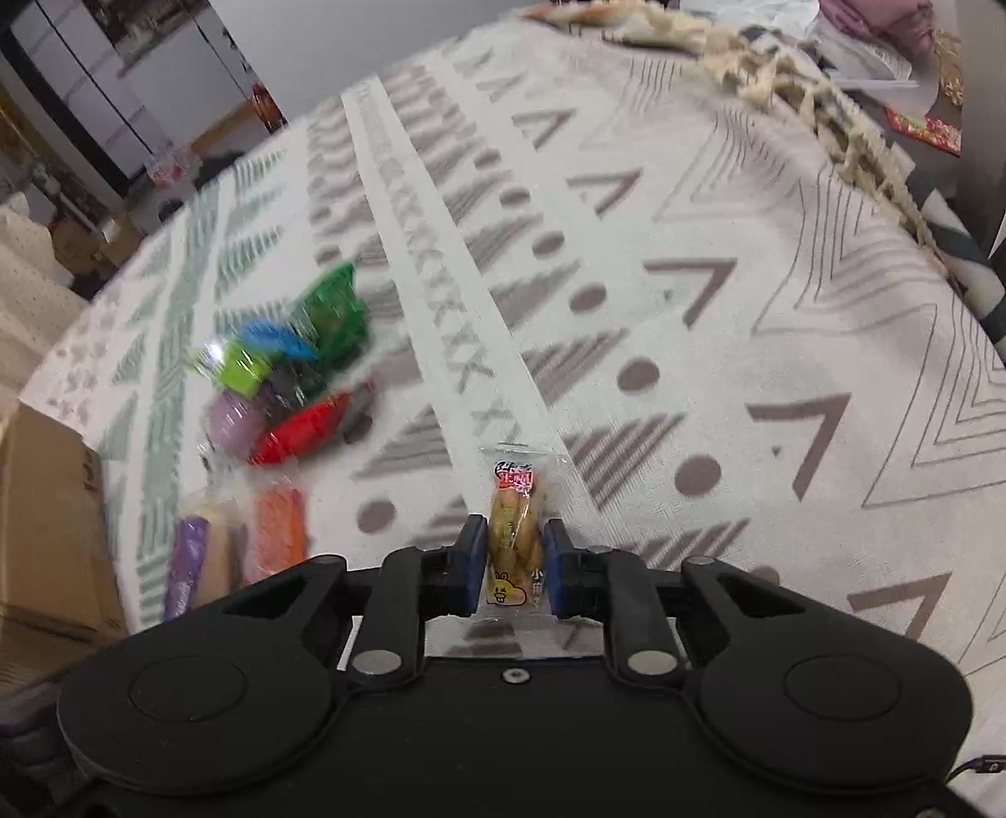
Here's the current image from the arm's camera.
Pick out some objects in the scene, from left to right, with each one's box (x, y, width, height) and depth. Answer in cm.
1. green wrapped candy: [189, 337, 84, 62], 17.9 cm
2. purple wrapped candy: [206, 388, 66, 71], 18.9 cm
3. blue wrapped candy: [238, 320, 81, 41], 18.8 cm
4. orange wrapped snack: [244, 479, 63, 105], 18.7 cm
5. red wrapped candy: [248, 380, 127, 85], 19.7 cm
6. green wrapped candy: [290, 262, 78, 117], 21.8 cm
7. orange wrapped snack: [488, 461, 56, 145], 13.6 cm

